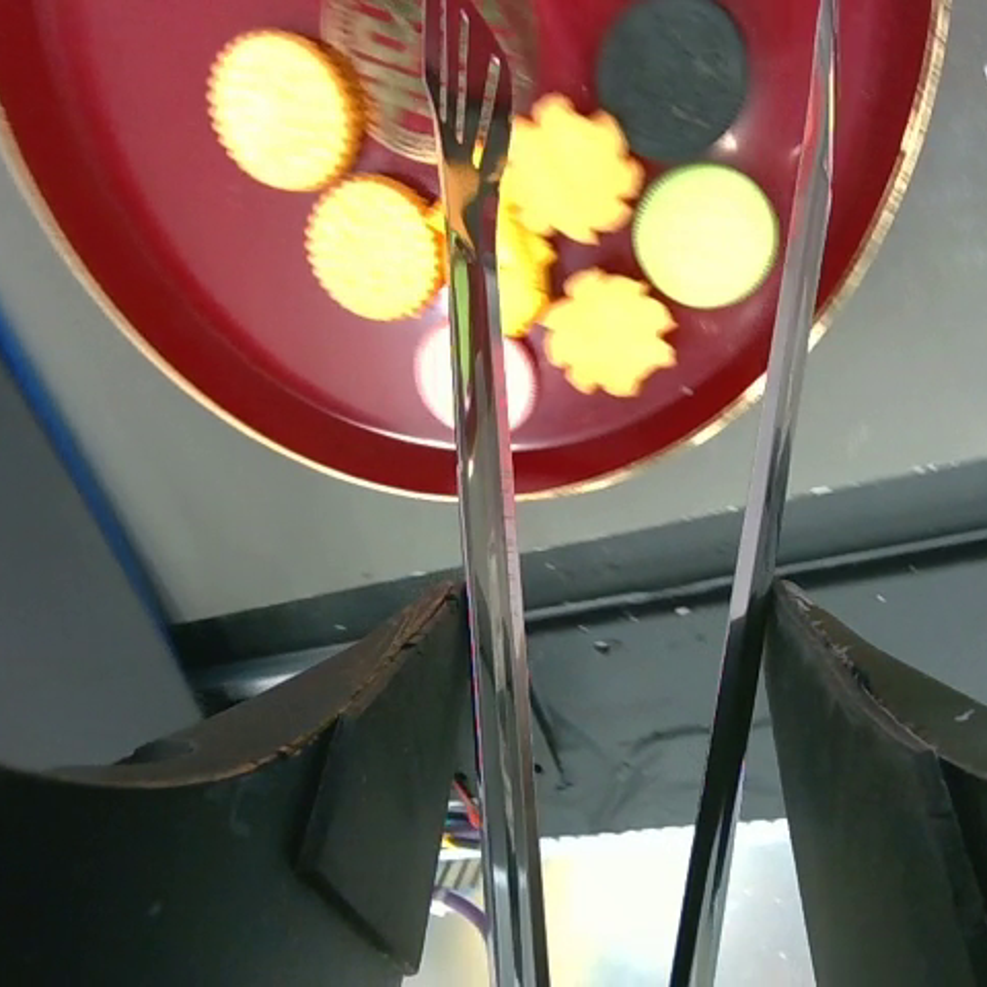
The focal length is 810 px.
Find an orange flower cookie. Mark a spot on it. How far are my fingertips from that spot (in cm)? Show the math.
Where the fingertips would meet: at (614, 598), depth ≈ 14.9 cm
Orange flower cookie: at (605, 340), depth ≈ 27.0 cm
Ahead = object depth − fingertip depth = 27.0 − 14.9 = 12.1 cm
Right of the fingertips ≈ -0.2 cm
Down from the fingertips ≈ -7.1 cm
Straight-line distance = √(ahead² + right² + down²) = √(12.1² + (-0.2)² + (-7.1)²) = 14.0 cm
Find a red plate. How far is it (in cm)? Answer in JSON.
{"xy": [194, 251], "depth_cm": 30.0}
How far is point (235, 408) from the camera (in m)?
0.302
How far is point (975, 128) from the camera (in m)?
0.237
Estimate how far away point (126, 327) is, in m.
0.293
